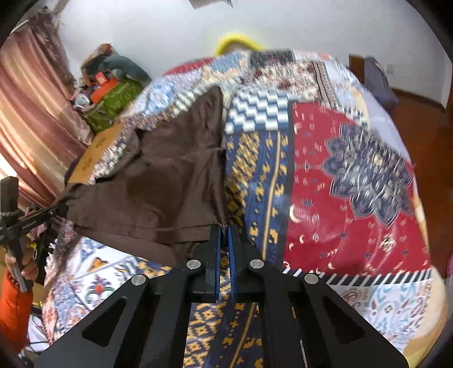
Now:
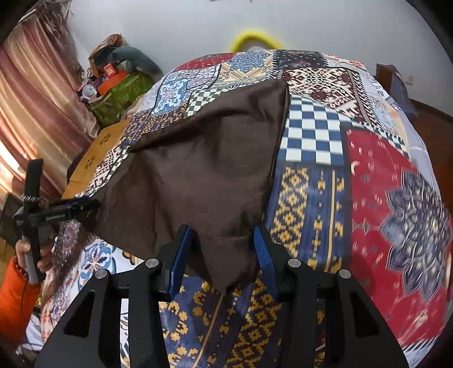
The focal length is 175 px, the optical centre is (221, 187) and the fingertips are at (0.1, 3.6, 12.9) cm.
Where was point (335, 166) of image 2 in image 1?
[281, 129]
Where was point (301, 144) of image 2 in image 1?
[255, 118]
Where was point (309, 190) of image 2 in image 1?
[260, 147]
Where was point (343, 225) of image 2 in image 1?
[286, 166]
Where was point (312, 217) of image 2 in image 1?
[262, 163]
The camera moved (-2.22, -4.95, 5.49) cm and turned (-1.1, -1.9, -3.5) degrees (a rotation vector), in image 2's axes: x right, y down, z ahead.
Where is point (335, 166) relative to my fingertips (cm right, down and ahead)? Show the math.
Same point in image 1: (281, 129)
Lens distortion: too large to triangulate
Estimated depth ≈ 13.5 cm
Right of the camera ≈ 10.4 cm
Down from the camera ≈ -2.0 cm
Offset = (right, down, depth) - fingertips = (10.4, -2.0, 13.5) - (0.1, 3.6, 12.9) = (10.3, -5.6, 0.6) cm
Between the fingers? no
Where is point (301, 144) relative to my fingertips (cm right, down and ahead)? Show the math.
Same point in image 1: (255, 118)
Lens distortion: too large to triangulate
Estimated depth ≈ 16.0 cm
Right of the camera ≈ 8.0 cm
Down from the camera ≈ -4.3 cm
Offset = (right, down, depth) - fingertips = (8.0, -4.3, 16.0) - (0.1, 3.6, 12.9) = (7.9, -7.9, 3.1) cm
Between the fingers? no
